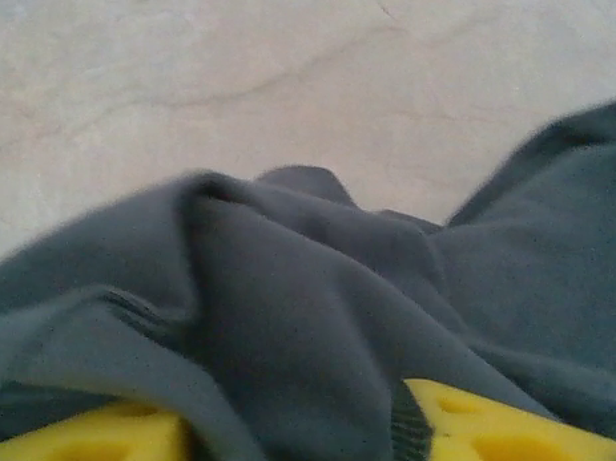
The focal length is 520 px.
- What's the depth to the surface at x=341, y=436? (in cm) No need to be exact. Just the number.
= 13
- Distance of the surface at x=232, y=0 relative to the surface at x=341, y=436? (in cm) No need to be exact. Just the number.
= 35
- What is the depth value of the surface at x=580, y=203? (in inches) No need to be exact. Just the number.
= 9
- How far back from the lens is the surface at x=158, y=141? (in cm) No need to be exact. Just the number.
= 38
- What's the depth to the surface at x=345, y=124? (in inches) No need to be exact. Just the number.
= 12
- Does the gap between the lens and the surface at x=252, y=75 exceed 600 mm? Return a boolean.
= False
